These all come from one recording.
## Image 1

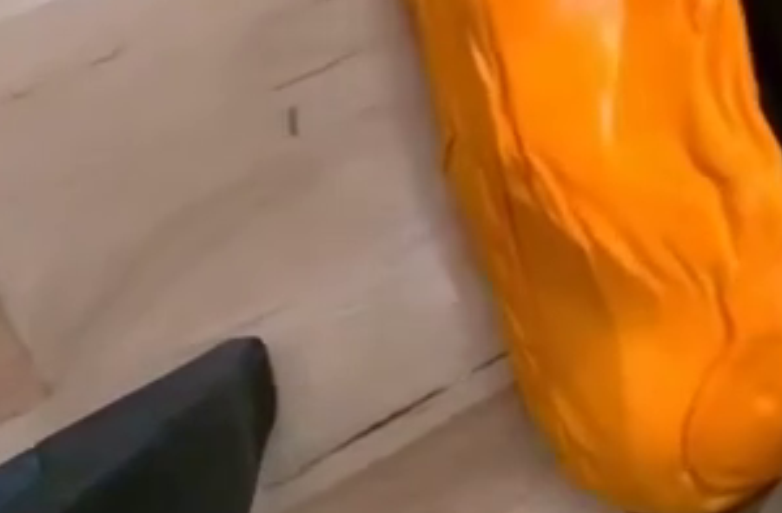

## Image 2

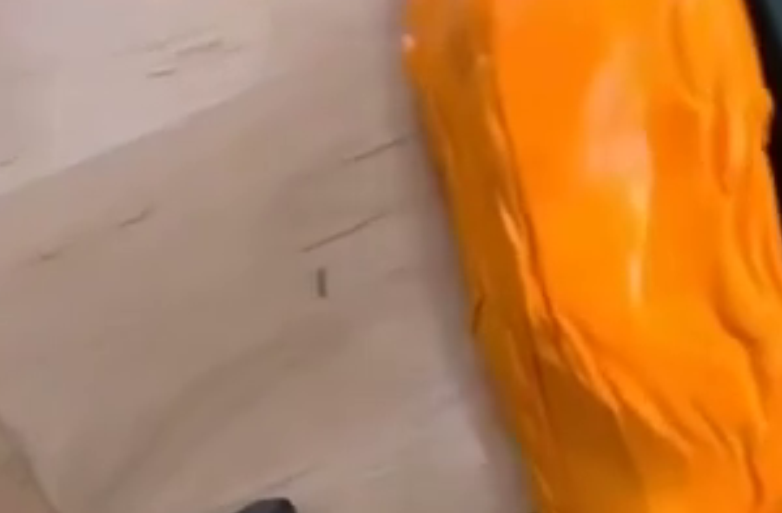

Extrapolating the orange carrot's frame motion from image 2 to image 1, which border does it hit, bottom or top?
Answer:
top
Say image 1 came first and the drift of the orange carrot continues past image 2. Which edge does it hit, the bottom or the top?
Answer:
the bottom
